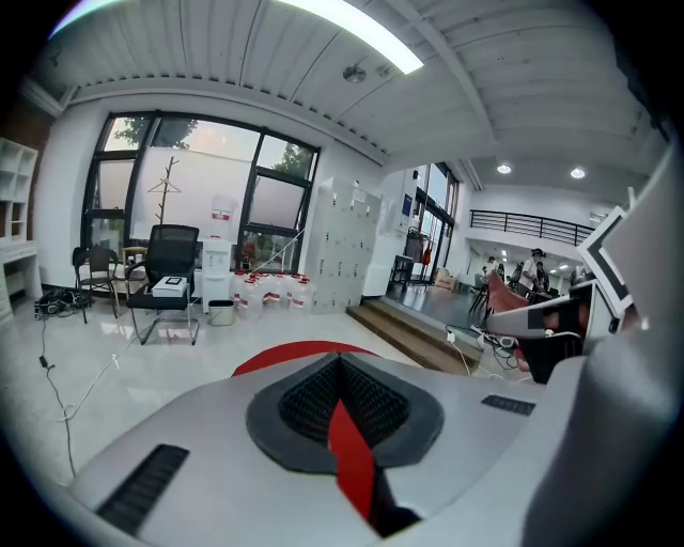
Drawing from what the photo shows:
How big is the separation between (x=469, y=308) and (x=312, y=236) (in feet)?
10.837

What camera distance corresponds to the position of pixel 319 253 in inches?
76.56

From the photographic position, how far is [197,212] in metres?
1.612

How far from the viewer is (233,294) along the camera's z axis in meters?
1.645

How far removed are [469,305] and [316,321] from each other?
337.7 cm

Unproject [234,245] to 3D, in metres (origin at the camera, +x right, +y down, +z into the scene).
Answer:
(-1.390, -0.442, 1.984)

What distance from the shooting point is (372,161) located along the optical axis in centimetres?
246.5

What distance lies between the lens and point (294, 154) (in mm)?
2084

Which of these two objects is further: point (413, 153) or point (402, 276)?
point (402, 276)

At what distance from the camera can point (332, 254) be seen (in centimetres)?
204.0

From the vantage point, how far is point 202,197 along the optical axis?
1.600 m

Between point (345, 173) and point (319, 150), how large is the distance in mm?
609

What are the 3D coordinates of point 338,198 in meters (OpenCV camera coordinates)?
(0.033, -0.985, 1.878)

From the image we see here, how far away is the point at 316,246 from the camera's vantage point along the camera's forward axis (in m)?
1.999

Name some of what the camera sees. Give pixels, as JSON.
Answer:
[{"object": "tablecloth", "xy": [347, 457]}]

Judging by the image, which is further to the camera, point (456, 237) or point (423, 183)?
point (456, 237)

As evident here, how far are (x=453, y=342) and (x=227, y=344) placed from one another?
227.3cm

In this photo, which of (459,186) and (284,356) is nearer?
(284,356)
